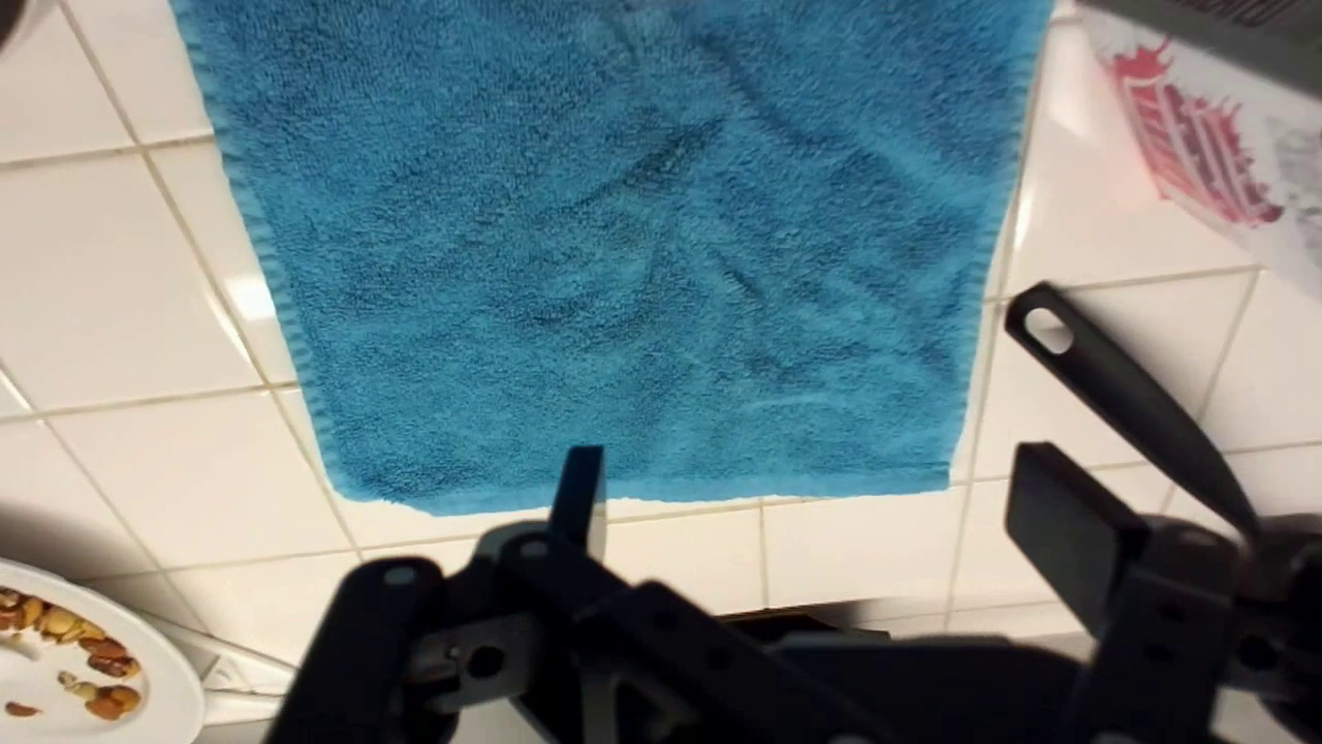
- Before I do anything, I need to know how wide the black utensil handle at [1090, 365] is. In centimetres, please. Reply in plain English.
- I'd say 3 cm.
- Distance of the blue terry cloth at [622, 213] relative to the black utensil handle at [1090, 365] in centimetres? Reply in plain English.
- Roughly 21 cm in a straight line.
